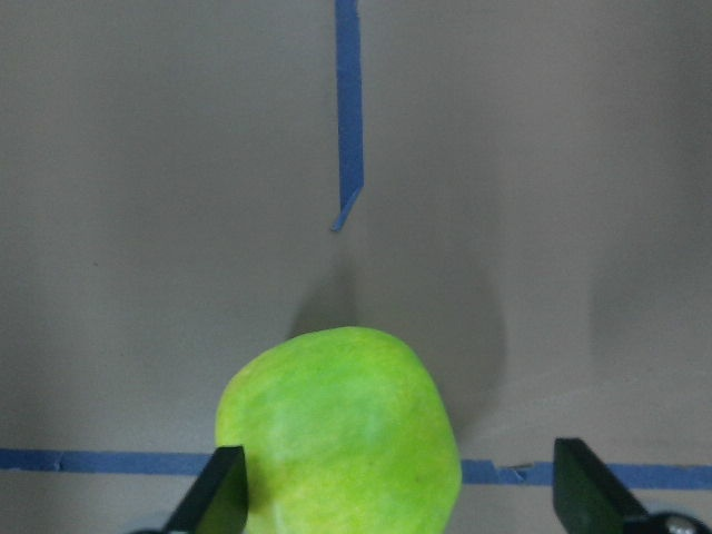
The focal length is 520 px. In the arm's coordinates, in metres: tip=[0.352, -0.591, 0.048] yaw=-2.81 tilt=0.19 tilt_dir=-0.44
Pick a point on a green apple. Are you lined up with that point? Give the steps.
Green apple: at (337, 416)
Spot straight below the gripper: (396, 453)
Error right in the picture ≈ -0.018 m
Error up in the picture ≈ 0.013 m
Picture right, in the arm's axes = (cos(yaw), sin(yaw)) = (cos(-2.81), sin(-2.81)) = (-0.946, -0.326)
Picture up, in the arm's axes = (-sin(yaw), cos(yaw)) = (0.326, -0.946)
Move = error right × picture right + error up × picture up = -0.018 × (-0.946, -0.326) + 0.013 × (0.326, -0.946) = (0.021, -0.006) m
Goal = tip + move = (0.352, -0.591) + (0.021, -0.006) = (0.373, -0.597) m
Distance to move = √(0.021² + (-0.006)²) = 0.022 m
Lined up (within 0.02 m)? 0.022 ≥ 0.02, so no
